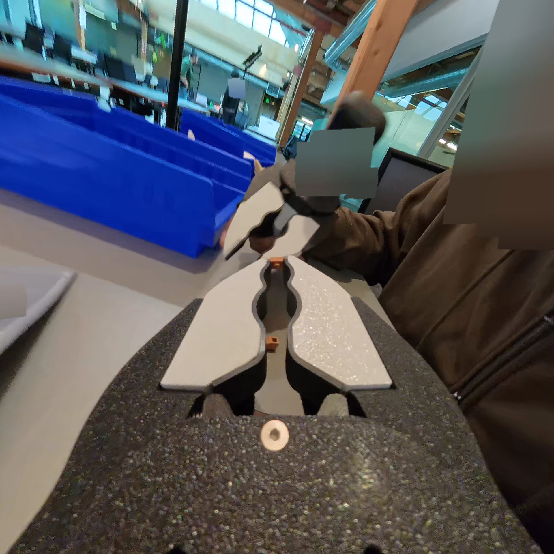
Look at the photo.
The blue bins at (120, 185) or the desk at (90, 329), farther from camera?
blue bins
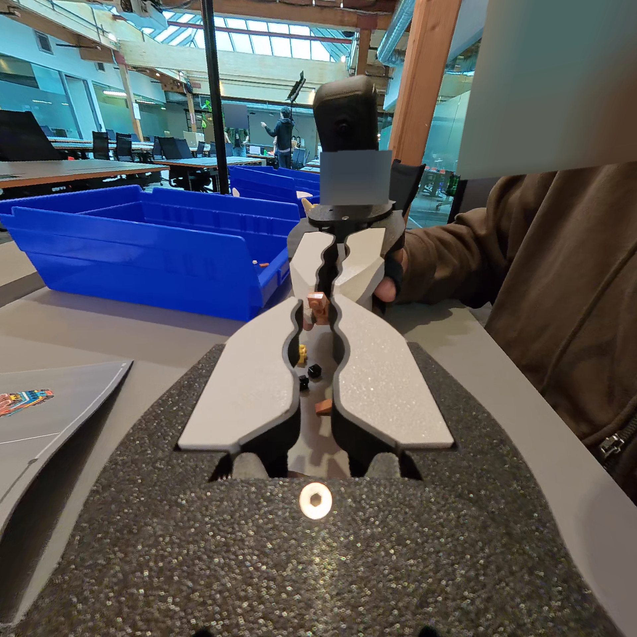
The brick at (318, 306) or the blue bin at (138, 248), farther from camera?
blue bin
